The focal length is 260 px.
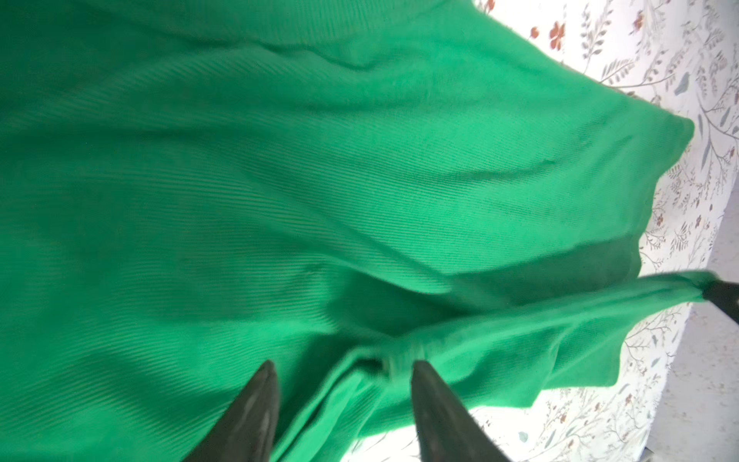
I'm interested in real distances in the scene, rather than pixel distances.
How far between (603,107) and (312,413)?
0.284 metres

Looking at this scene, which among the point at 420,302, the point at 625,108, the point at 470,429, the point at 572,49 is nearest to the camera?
the point at 470,429

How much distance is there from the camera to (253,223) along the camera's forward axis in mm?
110

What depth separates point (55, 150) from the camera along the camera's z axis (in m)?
0.084

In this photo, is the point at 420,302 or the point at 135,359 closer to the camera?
the point at 135,359

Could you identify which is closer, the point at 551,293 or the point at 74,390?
the point at 74,390

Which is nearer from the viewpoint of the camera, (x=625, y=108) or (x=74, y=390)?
(x=74, y=390)

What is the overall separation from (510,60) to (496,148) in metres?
0.046

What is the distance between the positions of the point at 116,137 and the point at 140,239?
0.113 feet

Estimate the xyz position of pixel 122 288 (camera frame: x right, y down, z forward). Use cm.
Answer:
(-8.4, 2.1, 9.6)

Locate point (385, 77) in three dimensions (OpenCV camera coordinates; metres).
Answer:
(0.017, -0.067, 0.121)

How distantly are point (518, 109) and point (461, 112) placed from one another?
49 mm

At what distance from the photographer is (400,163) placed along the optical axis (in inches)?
5.23

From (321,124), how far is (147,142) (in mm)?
65

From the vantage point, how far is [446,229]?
149 mm

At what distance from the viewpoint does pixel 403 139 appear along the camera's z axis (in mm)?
131

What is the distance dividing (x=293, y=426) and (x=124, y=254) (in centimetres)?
10.3

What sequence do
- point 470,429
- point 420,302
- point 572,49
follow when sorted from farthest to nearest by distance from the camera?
point 572,49 > point 420,302 > point 470,429

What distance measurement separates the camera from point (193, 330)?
4.14 inches

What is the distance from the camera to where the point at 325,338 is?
0.422 ft

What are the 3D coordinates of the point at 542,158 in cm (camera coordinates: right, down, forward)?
(13.1, -4.5, 17.5)

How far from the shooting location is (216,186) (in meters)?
0.102

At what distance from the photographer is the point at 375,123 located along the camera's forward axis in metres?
0.124
